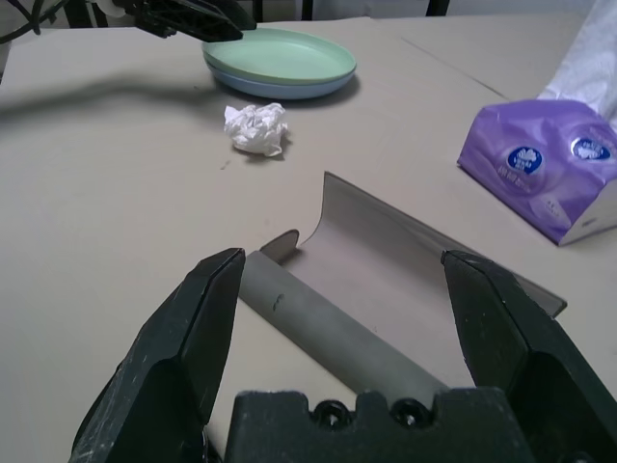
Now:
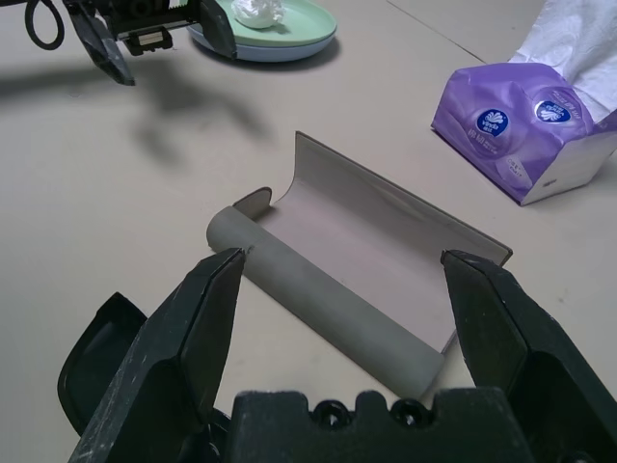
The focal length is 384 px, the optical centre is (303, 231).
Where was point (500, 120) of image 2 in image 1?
[534, 157]
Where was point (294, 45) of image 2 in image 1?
[313, 83]
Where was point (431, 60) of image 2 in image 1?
[450, 96]
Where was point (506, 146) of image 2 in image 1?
[541, 184]
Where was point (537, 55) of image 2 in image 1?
[568, 92]
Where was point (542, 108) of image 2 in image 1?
[579, 145]
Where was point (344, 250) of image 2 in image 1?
[376, 296]
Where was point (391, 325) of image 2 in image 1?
[437, 386]
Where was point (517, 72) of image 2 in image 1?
[549, 109]
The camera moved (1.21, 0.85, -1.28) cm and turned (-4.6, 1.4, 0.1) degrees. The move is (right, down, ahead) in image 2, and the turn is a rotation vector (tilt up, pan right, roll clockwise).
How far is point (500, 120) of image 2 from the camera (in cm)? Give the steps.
Match in image 1: (534, 157)
Lens distortion: small
Without the rotation = (534, 157) rotated by (4.6, -1.4, -0.1) degrees = (525, 125)
Disparity in x = 525 - 500 = 25 px
Pixels from centre = 525 - 303 = 222 px
Depth = (focal length * move right - pixels from centre * move ahead) / disparity = (384 * 1.21 - 222 * (-1.28)) / 25 = (464.64 - (-284.16)) / 25 = 748.8 / 25 = 30.0 cm
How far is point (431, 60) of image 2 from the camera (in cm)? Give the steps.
Match in image 1: (450, 96)
Lens distortion: small
Without the rotation = (450, 96) rotated by (4.6, -1.4, -0.1) degrees = (444, 61)
Disparity in x = 444 - 431 = 13 px
Pixels from centre = 444 - 303 = 141 px
Depth = (focal length * move right - pixels from centre * move ahead) / disparity = (384 * 1.21 - 141 * (-1.28)) / 13 = (464.64 - (-180.48)) / 13 = 645.12 / 13 = 49.6 cm
